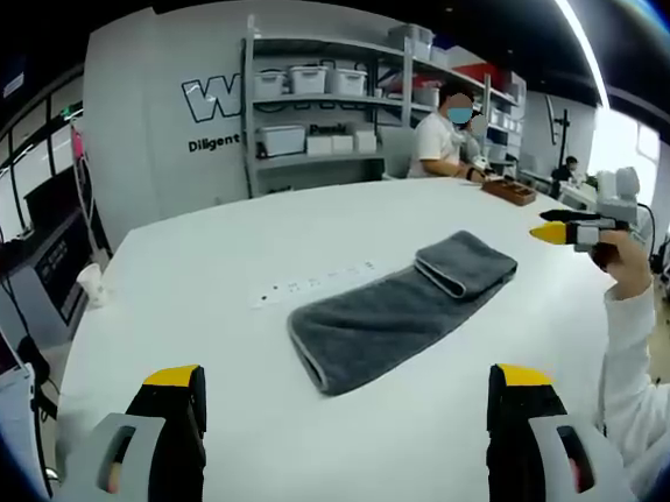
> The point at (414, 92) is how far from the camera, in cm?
241
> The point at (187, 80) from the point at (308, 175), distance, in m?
1.71
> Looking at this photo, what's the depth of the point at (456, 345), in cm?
33
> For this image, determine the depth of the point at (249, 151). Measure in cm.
179
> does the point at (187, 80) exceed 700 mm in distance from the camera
yes
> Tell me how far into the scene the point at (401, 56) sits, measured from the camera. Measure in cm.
185
